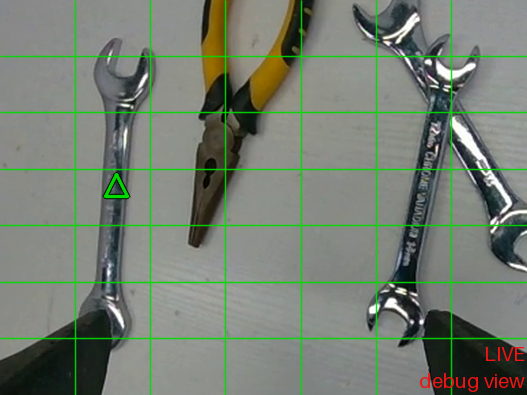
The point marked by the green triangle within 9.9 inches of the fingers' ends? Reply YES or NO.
YES
